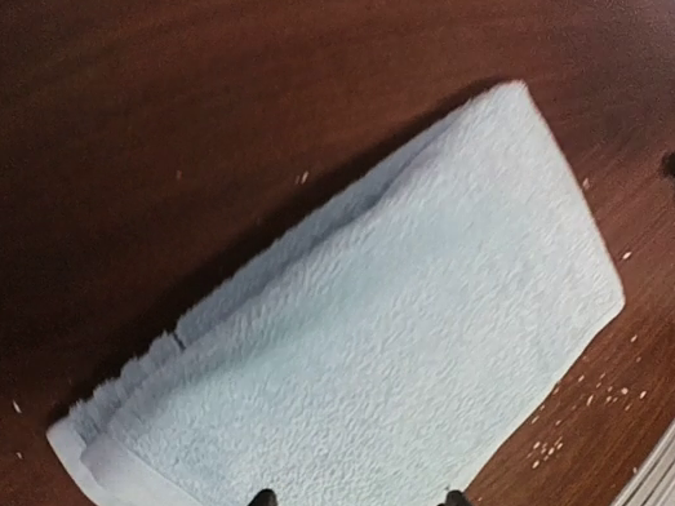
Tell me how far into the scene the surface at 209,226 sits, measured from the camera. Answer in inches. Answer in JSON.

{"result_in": 6.9}

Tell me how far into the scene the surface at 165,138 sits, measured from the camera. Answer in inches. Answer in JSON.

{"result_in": 6.7}

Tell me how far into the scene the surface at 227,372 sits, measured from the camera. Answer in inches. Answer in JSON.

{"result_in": 6.2}

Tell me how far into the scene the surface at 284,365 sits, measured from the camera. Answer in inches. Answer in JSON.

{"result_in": 6.7}

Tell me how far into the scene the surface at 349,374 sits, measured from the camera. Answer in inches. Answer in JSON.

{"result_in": 7.3}

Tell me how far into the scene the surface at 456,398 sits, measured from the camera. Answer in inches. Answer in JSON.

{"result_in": 8.1}

